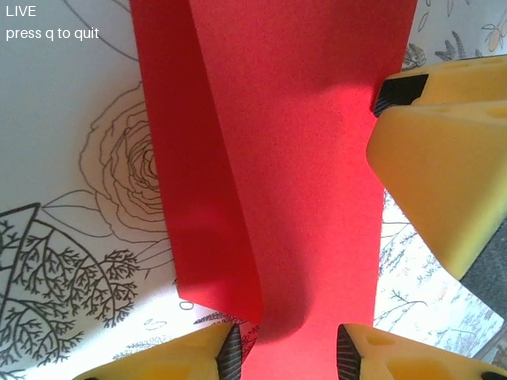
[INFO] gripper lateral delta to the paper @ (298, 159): right: 0.3cm
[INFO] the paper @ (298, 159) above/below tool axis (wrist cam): up: 3.9cm
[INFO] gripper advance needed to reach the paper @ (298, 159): 3.6cm
